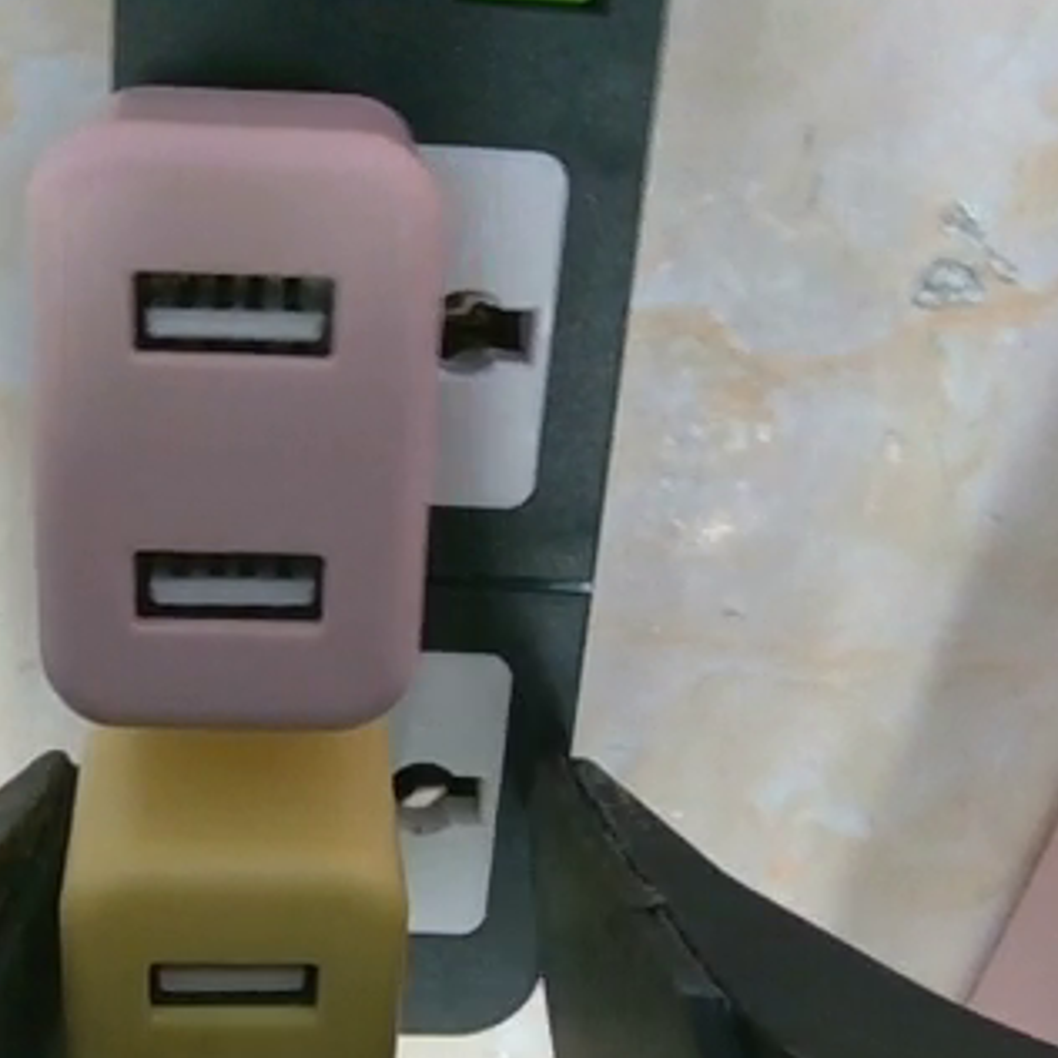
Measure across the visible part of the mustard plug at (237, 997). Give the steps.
Real size ≈ 2.7 cm
Edges: (65, 997), (400, 997)
Size in pixels = 400 − 65 = 335 px
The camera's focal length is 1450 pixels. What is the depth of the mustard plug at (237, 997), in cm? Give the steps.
Distance from the camera = focal length × real size / size in pixels = 1450 × 2.7 / 335 = 11.7 cm
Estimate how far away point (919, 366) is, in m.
0.170
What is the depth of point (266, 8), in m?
0.124
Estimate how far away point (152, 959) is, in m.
0.114
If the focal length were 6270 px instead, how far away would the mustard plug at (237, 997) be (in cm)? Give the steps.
Distance from the camera = focal length × real size / size in pixels = 6270 × 2.7 / 335 = 50.5 cm
